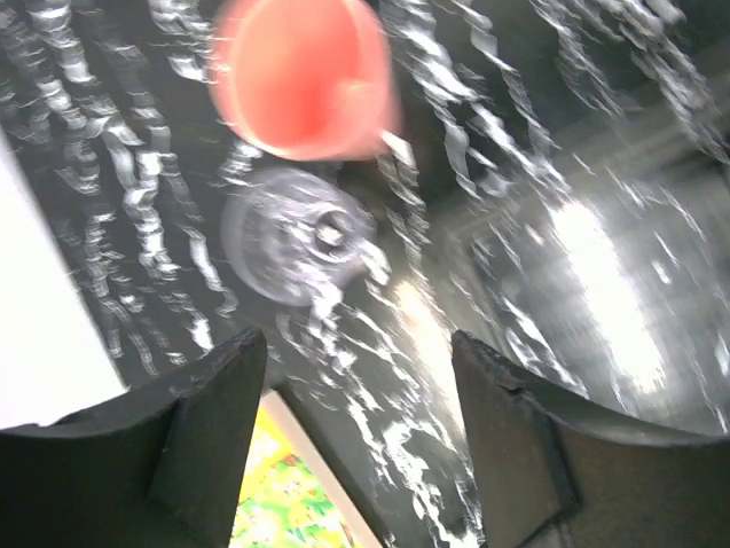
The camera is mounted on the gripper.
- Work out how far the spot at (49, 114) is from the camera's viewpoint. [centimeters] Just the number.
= 42.0
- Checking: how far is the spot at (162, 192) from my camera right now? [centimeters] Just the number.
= 40.2
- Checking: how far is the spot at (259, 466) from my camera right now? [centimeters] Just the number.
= 38.6
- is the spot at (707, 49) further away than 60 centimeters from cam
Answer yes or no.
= No
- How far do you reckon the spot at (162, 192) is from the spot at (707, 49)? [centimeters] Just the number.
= 42.8
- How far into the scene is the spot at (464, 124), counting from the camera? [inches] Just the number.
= 13.1
